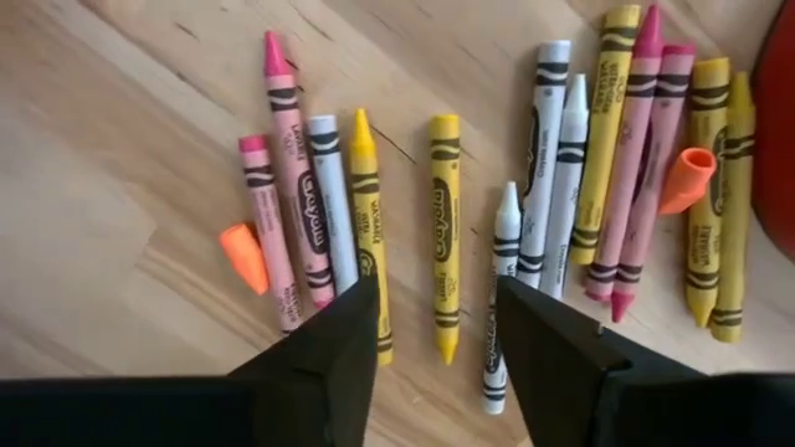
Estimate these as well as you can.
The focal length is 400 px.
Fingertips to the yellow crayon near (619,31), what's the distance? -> About 0.090m
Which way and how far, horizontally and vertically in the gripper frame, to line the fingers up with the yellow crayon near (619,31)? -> Right 0.051m; up 0.067m
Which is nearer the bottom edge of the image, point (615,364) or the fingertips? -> Point (615,364)
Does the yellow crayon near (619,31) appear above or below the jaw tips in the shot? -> Above
